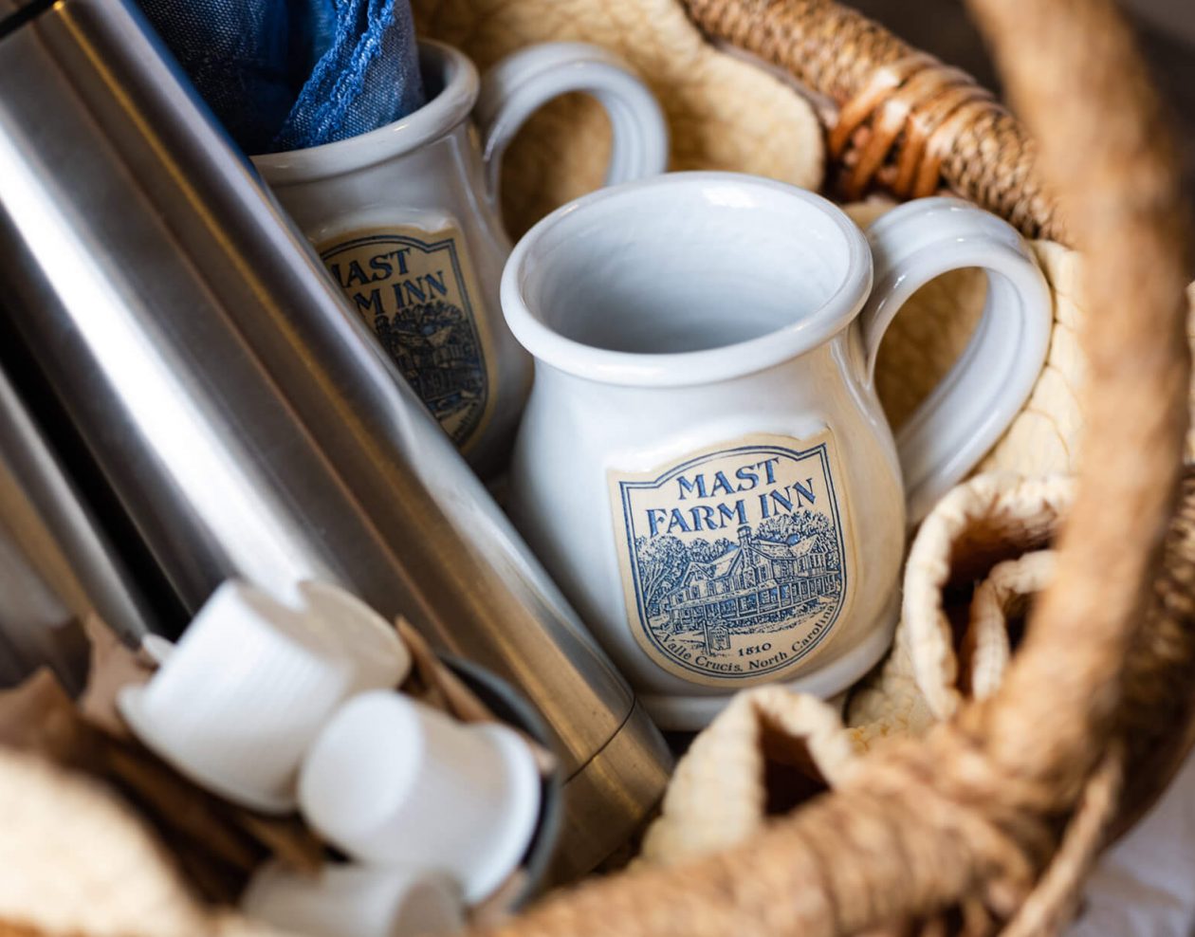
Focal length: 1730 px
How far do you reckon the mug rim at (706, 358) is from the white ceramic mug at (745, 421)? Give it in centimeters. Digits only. 1.9
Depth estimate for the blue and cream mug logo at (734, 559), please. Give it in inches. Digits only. 14.9
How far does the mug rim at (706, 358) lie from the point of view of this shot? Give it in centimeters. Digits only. 35.7
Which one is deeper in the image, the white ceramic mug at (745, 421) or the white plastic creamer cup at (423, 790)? white ceramic mug
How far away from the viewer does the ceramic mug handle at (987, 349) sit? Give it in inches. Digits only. 16.8
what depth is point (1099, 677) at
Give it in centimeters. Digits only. 28.4
